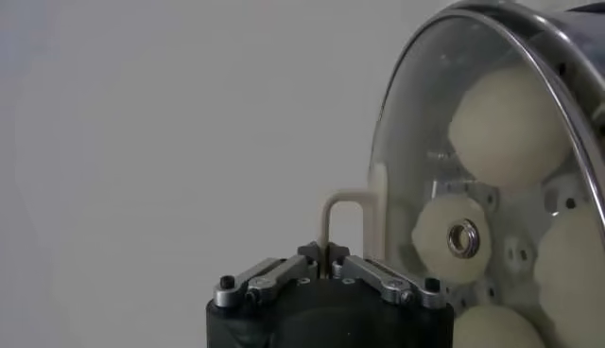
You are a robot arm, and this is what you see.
(1) Distance of point (90, 31) from the lens? Tell me briefly.
Solution: It's roughly 46.9 cm from the lens.
(2) Give me the range from the camera to point (330, 23). Tell me briefly.
Solution: Somewhere near 50.6 cm.
(3) How much distance separates the camera from point (54, 307)? Tell me briefly.
Solution: Around 46.4 cm.
(4) what is distance of point (50, 285) to the camera
Tell me briefly.
Solution: Approximately 46.4 cm.
